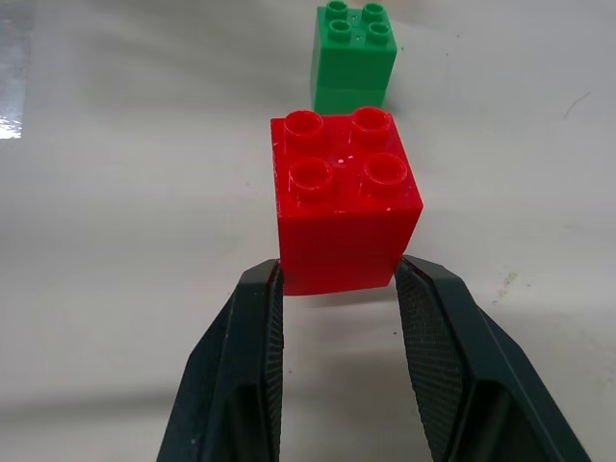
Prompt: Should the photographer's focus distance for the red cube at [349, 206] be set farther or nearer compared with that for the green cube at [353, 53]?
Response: nearer

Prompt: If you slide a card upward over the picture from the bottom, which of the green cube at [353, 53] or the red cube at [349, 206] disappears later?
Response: the green cube

